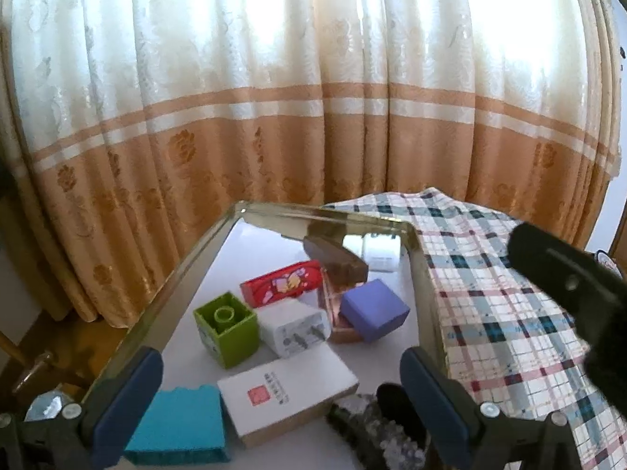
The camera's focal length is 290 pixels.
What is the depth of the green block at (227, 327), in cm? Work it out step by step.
Real span ≈ 4.7 cm
Edge pixels: (209, 301), (249, 357)
Apparent span = √((249 − 209)² + (357 − 301)²) = 69 px
Distance = focal length × real span ÷ apparent span = 290 × 4.7 ÷ 69 = 19.8 cm
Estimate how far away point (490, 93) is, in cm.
39.8
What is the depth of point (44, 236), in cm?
73.7
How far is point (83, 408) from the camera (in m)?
0.062
